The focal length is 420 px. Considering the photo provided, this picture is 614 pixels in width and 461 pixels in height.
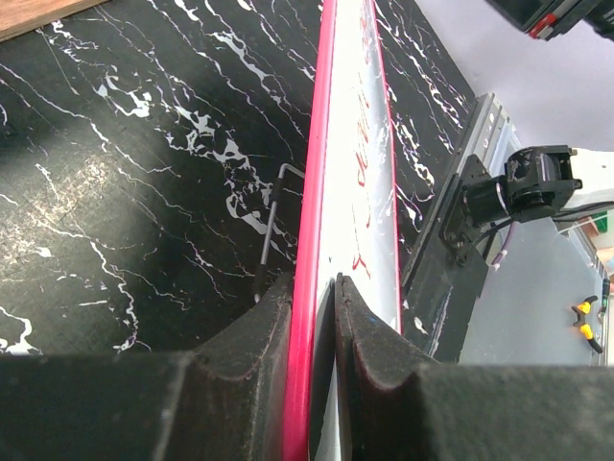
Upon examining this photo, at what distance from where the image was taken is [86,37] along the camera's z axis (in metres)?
0.321

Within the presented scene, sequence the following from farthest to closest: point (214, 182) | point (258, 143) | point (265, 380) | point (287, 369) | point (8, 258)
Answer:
point (258, 143) → point (214, 182) → point (8, 258) → point (287, 369) → point (265, 380)

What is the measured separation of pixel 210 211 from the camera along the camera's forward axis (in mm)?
352

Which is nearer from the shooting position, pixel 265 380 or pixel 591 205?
pixel 265 380

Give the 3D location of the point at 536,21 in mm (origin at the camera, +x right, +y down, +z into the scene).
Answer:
(171, -155, 301)

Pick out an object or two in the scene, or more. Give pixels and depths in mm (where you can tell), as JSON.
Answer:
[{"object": "whiteboard", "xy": [351, 211]}, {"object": "hex key", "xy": [270, 230], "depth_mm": 377}]

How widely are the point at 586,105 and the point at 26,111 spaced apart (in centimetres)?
84.2

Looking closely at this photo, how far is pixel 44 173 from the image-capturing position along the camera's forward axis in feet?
0.923

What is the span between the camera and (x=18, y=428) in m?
0.031

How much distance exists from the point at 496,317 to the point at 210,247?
46.2 cm

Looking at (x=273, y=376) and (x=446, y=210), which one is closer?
(x=273, y=376)

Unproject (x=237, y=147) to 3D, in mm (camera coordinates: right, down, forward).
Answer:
(-64, -76, 385)

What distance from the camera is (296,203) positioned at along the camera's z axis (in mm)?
415

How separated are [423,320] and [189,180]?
31.9 cm

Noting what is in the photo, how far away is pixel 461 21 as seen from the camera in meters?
0.706

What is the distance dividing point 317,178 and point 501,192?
19.81 inches

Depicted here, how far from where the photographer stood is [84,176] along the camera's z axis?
0.297 metres

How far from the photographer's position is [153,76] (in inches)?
13.74
